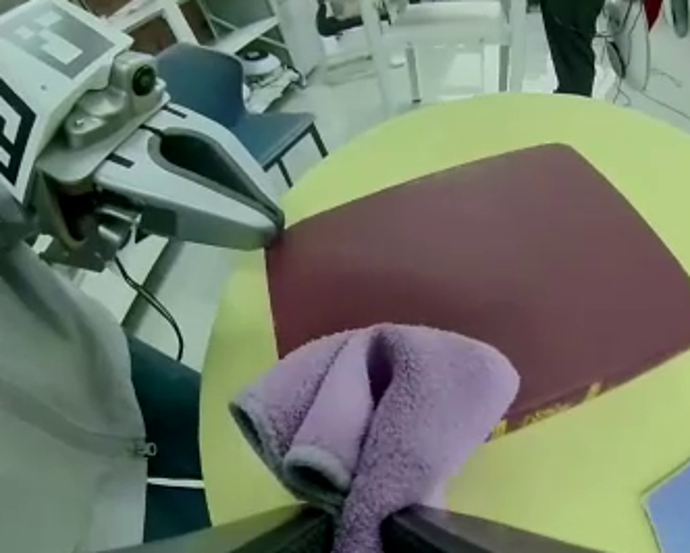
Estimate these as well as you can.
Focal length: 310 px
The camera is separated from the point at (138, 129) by 6 inches.
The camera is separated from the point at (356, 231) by 7 inches.
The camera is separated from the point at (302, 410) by 4 inches.
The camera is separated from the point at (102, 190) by 5 inches.
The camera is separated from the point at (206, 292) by 52 inches.
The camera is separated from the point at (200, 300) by 51 inches.
